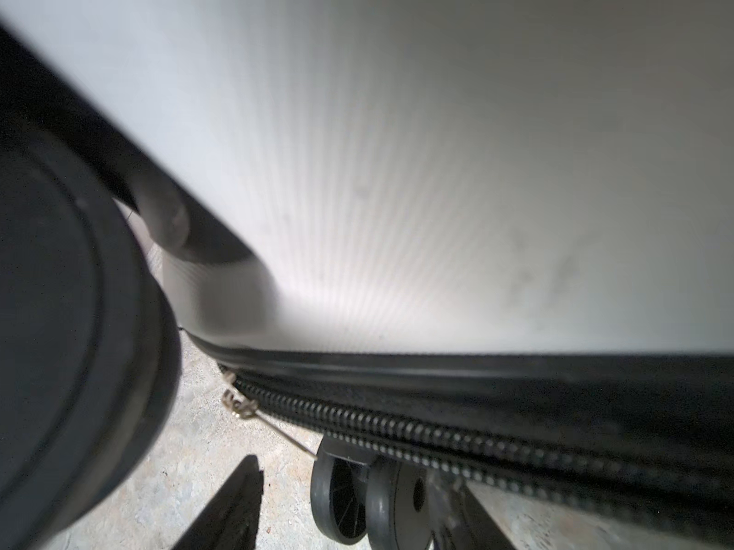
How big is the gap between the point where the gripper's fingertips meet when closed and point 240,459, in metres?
0.192

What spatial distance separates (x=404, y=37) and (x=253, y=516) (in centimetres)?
9.5

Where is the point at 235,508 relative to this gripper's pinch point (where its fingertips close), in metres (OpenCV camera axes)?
(-0.019, -0.007, -0.026)

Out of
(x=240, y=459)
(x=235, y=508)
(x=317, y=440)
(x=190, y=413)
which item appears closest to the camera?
(x=235, y=508)

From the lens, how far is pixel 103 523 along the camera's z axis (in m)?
0.285

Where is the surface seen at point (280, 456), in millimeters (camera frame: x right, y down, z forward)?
(-66, 128, 218)

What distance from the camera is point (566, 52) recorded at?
0.082 feet

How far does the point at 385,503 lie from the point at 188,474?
0.233 m

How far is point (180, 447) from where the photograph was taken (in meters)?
0.276

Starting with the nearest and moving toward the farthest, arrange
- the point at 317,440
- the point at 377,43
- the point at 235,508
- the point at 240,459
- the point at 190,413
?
the point at 377,43 → the point at 235,508 → the point at 317,440 → the point at 240,459 → the point at 190,413

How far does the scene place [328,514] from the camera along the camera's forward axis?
0.136 m

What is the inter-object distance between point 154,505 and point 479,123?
37.9 cm

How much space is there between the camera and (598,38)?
0.025 meters

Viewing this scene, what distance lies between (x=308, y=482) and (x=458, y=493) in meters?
0.163

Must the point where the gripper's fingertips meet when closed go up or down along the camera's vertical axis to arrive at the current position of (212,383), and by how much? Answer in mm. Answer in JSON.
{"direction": "down", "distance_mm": 47}

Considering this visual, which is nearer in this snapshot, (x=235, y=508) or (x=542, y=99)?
(x=542, y=99)

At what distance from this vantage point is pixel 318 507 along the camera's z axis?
0.136 metres

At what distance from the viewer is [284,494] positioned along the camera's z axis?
0.202 metres

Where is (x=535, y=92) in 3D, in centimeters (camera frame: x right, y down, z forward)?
(1.3, -1.3, 2.6)

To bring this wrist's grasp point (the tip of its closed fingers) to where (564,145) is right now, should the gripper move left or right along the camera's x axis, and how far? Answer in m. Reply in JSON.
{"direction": "right", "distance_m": 0.027}

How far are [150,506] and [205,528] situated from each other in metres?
0.310

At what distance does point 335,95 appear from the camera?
27 mm

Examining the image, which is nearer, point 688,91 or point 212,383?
point 688,91

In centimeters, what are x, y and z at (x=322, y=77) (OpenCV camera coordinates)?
(-0.4, -1.5, 2.6)

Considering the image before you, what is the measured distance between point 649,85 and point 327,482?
0.157 metres

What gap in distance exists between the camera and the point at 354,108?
0.028 metres
